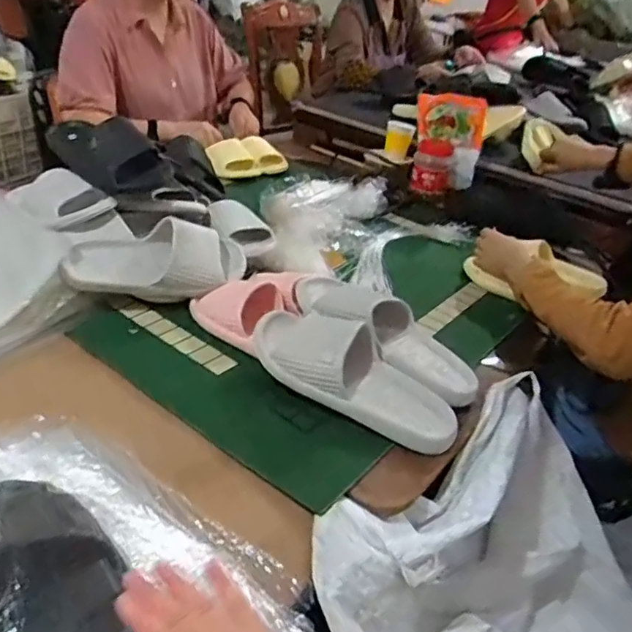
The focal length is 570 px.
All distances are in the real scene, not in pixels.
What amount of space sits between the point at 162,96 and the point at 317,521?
1398 mm

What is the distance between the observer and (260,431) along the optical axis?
75.0cm

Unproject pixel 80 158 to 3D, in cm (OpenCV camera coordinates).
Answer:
(-41.3, -27.7, 100.6)

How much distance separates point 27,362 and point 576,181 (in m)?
1.336

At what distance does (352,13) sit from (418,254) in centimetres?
138.7

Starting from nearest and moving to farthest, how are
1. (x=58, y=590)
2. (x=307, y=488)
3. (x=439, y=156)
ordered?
(x=58, y=590) < (x=307, y=488) < (x=439, y=156)

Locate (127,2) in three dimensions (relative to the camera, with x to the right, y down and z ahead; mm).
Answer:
(-493, -819, 1503)

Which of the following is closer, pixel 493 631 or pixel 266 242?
pixel 493 631

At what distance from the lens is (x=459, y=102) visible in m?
1.474

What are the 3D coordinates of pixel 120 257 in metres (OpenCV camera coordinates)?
(-0.296, -0.088, 0.865)

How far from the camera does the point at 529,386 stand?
81.5 centimetres

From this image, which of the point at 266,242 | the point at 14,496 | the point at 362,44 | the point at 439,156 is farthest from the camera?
the point at 362,44

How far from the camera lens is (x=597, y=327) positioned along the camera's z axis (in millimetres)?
869

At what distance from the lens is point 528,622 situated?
81.9 centimetres

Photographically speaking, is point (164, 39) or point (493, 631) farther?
point (164, 39)

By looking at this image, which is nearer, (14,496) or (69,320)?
(14,496)

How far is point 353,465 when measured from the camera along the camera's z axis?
0.728m

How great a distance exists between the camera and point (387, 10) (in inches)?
90.12

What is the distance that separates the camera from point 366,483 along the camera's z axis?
2.160 feet

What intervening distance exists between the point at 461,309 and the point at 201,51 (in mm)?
1199

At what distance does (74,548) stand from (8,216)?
2.287ft

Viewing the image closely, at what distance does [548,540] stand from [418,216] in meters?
0.924

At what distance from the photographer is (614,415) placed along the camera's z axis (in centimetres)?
112.1
